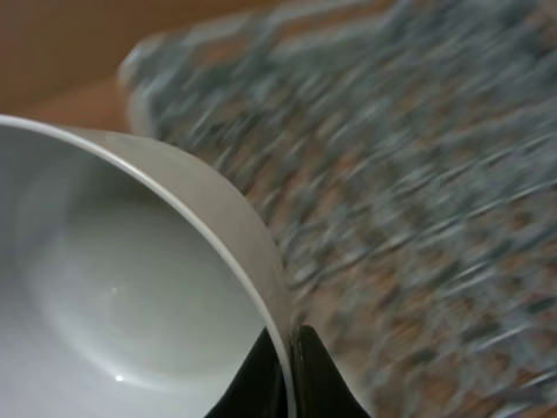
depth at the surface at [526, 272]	13.6 inches.
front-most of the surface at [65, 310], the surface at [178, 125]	The surface at [65, 310].
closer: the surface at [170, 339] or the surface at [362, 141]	The surface at [170, 339].
